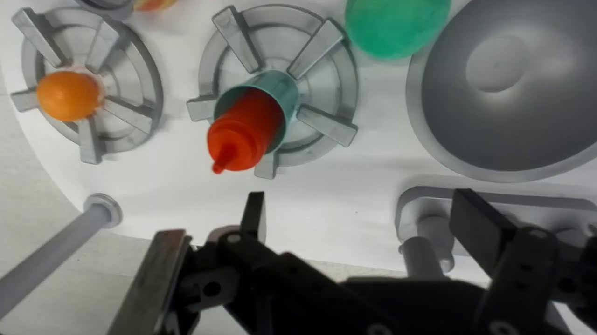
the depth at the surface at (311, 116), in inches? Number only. 10.9
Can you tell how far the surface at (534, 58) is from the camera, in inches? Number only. 10.0
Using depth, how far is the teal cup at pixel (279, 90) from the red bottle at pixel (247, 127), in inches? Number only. 2.5
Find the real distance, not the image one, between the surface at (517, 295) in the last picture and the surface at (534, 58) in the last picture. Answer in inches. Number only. 9.5
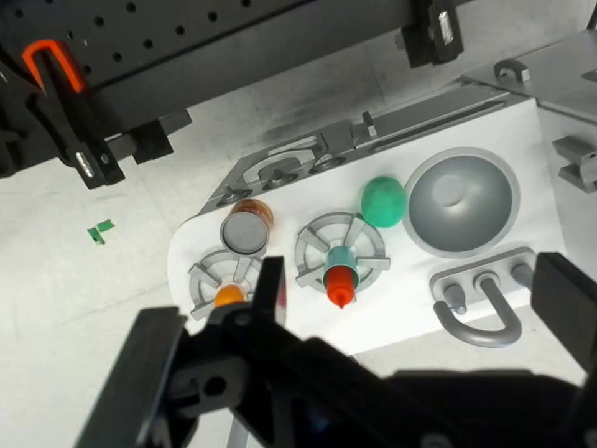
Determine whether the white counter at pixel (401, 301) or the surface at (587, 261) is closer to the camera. surface at (587, 261)
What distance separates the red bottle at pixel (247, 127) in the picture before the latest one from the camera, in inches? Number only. 7.8
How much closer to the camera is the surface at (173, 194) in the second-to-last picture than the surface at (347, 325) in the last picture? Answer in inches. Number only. 13.8
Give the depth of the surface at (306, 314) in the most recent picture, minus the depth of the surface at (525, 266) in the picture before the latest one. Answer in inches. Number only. 24.6
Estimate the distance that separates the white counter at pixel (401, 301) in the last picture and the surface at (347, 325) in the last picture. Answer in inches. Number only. 3.7
